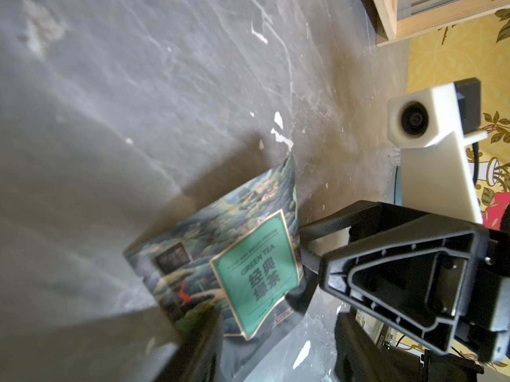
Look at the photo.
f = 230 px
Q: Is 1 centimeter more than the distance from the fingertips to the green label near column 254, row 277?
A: Nope.
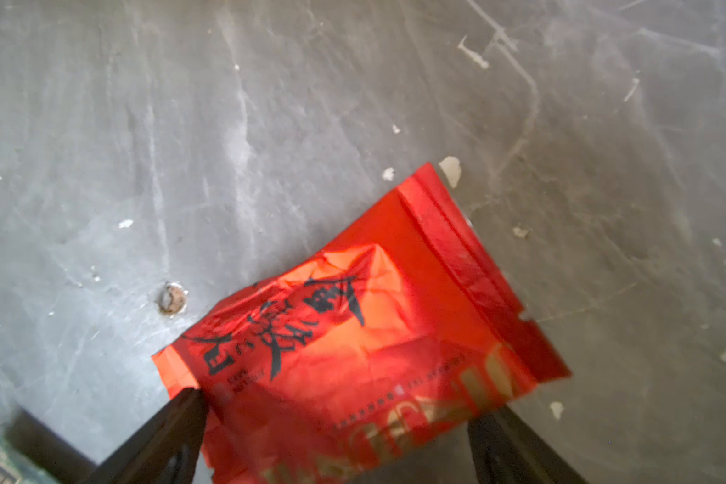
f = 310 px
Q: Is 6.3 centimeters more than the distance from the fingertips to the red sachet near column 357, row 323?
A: Yep.
